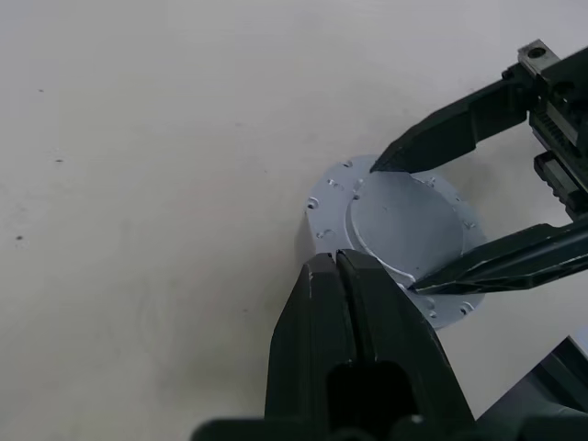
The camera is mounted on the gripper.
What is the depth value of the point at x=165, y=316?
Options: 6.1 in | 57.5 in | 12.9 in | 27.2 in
6.1 in
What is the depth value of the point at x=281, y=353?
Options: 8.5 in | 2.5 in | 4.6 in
2.5 in
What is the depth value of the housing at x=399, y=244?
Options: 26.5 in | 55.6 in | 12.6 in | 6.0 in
6.0 in
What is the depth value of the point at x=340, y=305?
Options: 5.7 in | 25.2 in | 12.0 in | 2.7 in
2.7 in
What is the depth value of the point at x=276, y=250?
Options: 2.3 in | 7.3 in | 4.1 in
7.3 in
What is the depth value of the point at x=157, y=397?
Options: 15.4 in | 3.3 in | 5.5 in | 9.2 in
5.5 in
